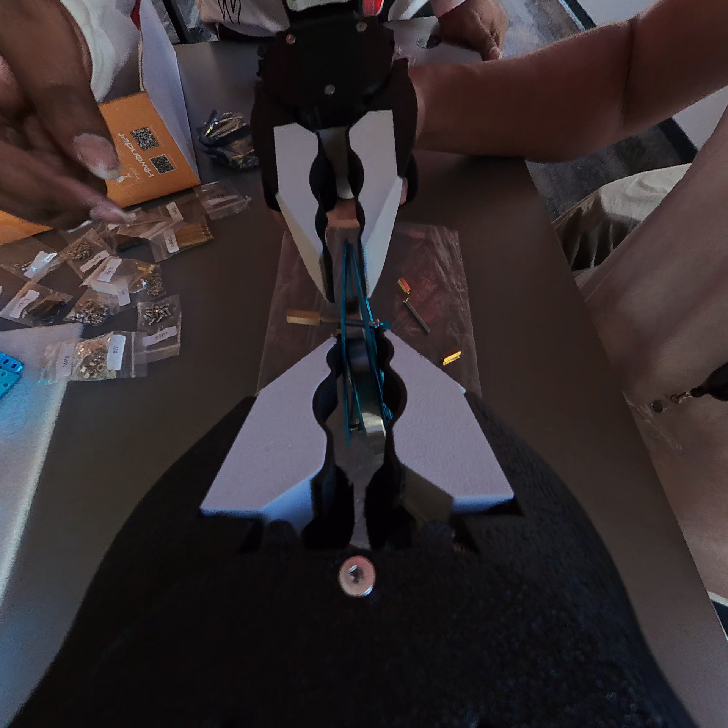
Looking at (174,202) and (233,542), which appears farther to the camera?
(174,202)

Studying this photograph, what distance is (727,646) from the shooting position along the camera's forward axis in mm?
169

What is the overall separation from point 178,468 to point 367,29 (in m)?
0.238

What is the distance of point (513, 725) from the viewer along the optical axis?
0.120ft

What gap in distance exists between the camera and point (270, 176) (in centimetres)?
16.9

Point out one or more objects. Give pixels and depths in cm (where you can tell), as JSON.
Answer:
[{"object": "screw", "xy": [416, 315], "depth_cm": 26.3}, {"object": "orange box", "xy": [149, 153], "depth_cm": 30.3}, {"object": "clear plastic bag", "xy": [429, 252]}]

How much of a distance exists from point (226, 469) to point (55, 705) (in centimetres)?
3.8

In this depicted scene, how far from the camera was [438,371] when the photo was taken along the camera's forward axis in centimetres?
10.5

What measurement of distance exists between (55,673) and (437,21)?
0.725 metres

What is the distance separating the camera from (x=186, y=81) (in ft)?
1.448

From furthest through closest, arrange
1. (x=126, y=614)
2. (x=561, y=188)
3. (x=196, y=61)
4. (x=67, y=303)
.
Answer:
(x=561, y=188)
(x=196, y=61)
(x=67, y=303)
(x=126, y=614)

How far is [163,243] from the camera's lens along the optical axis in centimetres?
31.0

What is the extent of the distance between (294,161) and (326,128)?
0.039 metres

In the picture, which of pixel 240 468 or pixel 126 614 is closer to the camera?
pixel 126 614

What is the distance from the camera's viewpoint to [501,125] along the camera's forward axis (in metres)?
0.291

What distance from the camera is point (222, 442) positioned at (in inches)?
3.08

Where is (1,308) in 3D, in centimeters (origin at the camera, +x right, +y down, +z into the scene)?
(-34.6, -5.3, 29.2)

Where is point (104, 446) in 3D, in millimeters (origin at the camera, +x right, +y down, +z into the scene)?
(-200, 63, 235)
